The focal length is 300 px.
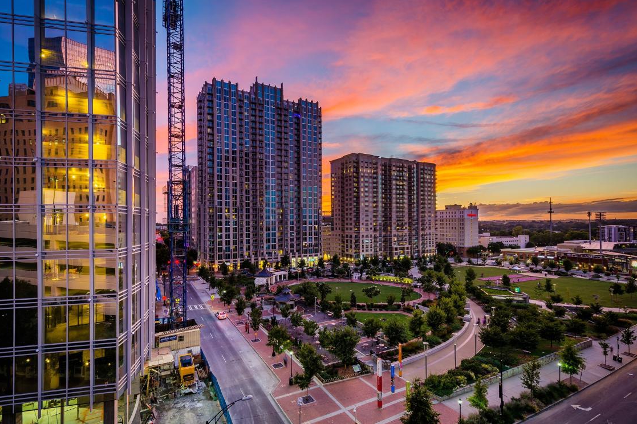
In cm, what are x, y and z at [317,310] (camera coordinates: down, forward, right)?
(2057, 6136, -8)

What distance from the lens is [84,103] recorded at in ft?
58.0

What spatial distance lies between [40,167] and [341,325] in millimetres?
45534

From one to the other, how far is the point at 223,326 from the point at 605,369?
54764 millimetres

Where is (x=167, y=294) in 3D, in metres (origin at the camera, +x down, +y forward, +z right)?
(21.64, 77.06, -39.41)

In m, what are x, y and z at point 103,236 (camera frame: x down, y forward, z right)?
(1.52, 17.71, -12.90)

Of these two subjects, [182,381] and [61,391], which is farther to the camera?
[182,381]

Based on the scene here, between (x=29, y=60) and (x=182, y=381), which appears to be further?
(x=182, y=381)

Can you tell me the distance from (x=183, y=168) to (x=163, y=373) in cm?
3252

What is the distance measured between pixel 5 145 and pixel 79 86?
16.7 ft

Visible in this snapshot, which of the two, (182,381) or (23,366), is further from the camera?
(182,381)

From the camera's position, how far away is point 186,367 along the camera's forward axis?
1305 inches

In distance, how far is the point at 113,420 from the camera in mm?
18397

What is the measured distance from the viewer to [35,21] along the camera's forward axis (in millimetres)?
16868

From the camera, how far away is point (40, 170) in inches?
658

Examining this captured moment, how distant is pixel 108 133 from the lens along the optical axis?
59.3ft

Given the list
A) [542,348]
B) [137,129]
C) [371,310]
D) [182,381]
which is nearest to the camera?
[137,129]

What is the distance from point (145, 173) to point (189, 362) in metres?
23.1

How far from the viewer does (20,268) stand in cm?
1654

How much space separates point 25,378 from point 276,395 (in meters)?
21.3

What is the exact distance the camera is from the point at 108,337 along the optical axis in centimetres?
1762

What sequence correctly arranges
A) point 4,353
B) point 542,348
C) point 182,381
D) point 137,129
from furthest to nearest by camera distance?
1. point 542,348
2. point 182,381
3. point 137,129
4. point 4,353

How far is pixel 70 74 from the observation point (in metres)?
17.5
